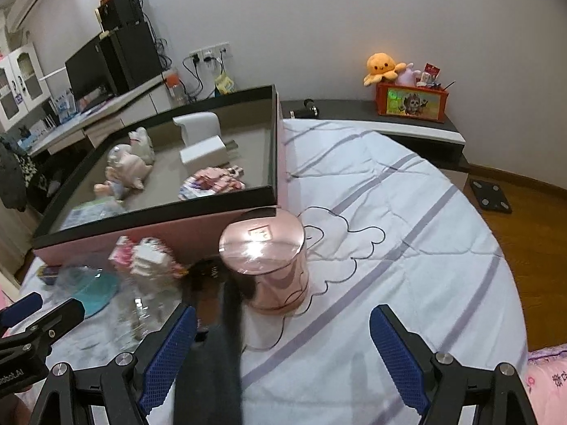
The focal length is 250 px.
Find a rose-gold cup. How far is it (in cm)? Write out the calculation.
Location: (262, 247)
Edge pixels: (237, 280), (305, 239)
Apparent size = √((305 - 237)² + (280 - 239)²) = 79 px
Real size ≈ 4.1 cm
Distance = focal length × real size / apparent size = 250 × 4.1 / 79 = 13.0 cm
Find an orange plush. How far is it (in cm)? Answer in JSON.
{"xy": [380, 65], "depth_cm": 81.3}
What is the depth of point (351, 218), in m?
0.188
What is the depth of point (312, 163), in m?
0.242
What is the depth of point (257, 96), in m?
0.293
